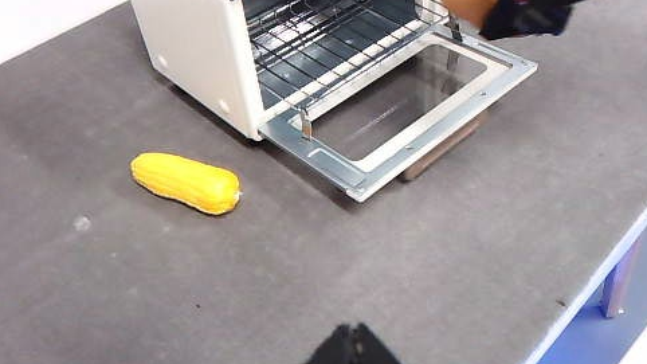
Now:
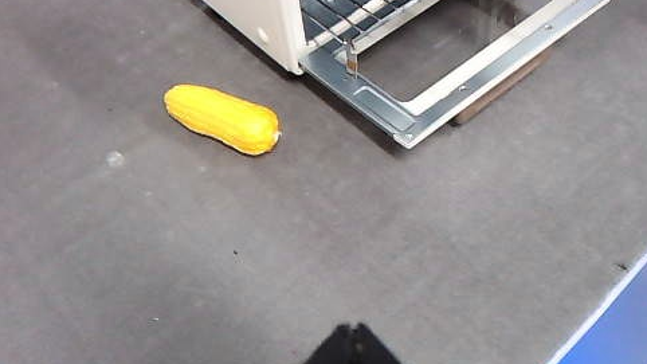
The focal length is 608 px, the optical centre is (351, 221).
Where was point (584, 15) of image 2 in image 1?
[514, 82]
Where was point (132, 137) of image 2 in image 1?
[99, 203]
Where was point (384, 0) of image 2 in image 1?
[336, 74]
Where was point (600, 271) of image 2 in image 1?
[542, 308]
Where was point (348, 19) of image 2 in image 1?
[303, 90]
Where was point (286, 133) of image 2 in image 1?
[246, 194]
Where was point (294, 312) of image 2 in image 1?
[255, 359]
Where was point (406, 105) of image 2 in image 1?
[357, 163]
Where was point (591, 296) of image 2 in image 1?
[534, 331]
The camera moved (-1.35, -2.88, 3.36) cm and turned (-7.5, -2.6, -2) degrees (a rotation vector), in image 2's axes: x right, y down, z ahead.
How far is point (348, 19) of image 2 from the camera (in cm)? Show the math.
Match in image 1: (303, 90)
Lens distortion: small
With the camera's turn undone = (303, 90) rotated by (7.5, 2.6, 2) degrees = (336, 3)
Disparity in y = 3 − 19 = -16 px
Pixels from centre = 3 − 221 = -218 px
Depth = (focal length × move down − pixels from centre × move ahead) ÷ disparity = (608 × (-2.88) − (-218) × 3.36) ÷ (-16) = (-1751.04 − (-732.48)) ÷ (-16) = -1018.56 ÷ (-16) = 63.7 cm
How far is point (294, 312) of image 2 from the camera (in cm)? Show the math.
Match in image 1: (255, 359)
Lens distortion: small
With the camera's turn undone = (255, 359) rotated by (7.5, 2.6, 2) degrees = (282, 274)
Disparity in y = 274 − 312 = -38 px
Pixels from centre = 274 − 221 = 53 px
Depth = (focal length × move down − pixels from centre × move ahead) ÷ disparity = (608 × (-2.88) − 53 × 3.36) ÷ (-38) = (-1751.04 − 178.08) ÷ (-38) = -1929.12 ÷ (-38) = 50.8 cm
